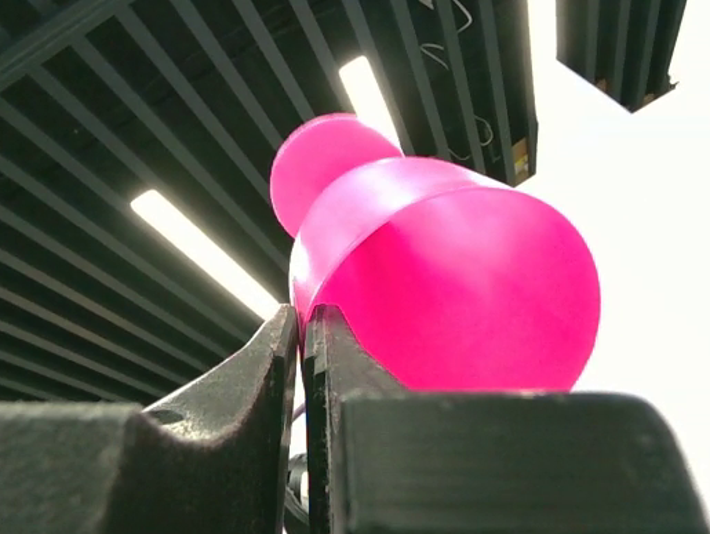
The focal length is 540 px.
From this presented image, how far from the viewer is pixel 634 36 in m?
2.908

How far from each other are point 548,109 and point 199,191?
157.0 cm

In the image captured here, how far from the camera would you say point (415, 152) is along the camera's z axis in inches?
109.04

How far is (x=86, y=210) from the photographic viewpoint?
6.802ft

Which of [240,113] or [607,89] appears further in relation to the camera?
[607,89]

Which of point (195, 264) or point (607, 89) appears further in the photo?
point (607, 89)

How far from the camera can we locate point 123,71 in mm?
1726

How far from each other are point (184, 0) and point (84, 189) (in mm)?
877

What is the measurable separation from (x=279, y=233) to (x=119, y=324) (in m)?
0.901

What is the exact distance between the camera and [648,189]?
29.21 inches

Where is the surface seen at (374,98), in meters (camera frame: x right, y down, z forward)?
(0.077, -0.686, 2.201)

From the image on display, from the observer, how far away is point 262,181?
2.293 metres

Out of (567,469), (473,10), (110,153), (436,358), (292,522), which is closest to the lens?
(567,469)

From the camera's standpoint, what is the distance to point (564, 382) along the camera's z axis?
0.167m

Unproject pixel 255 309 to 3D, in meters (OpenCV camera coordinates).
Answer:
(-0.543, 0.232, 2.948)

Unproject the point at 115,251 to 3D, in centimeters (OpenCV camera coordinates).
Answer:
(-101.1, -6.4, 224.1)

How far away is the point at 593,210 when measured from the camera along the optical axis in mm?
758

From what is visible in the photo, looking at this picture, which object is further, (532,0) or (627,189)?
(532,0)

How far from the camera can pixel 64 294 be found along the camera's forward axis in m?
2.308

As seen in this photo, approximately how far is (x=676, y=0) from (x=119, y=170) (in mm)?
2874

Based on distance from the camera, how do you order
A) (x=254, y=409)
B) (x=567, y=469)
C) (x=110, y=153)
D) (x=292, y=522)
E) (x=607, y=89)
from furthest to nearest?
(x=607, y=89) > (x=110, y=153) > (x=292, y=522) > (x=254, y=409) > (x=567, y=469)

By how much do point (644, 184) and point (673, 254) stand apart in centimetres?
11.6

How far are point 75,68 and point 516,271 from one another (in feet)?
6.154
